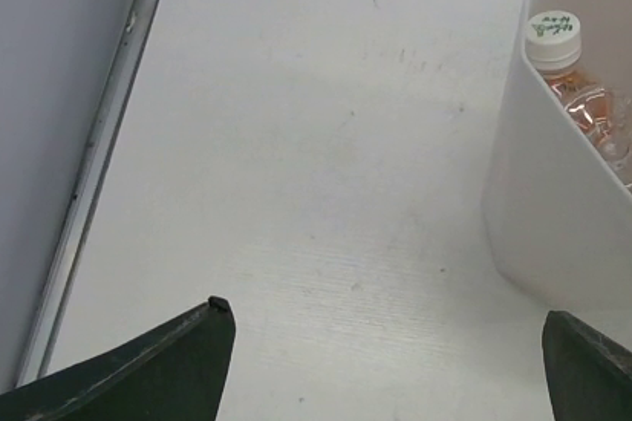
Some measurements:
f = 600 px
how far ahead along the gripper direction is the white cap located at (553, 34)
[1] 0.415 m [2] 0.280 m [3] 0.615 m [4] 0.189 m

[4] 0.189 m

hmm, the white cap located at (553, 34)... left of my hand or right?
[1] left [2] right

[2] right

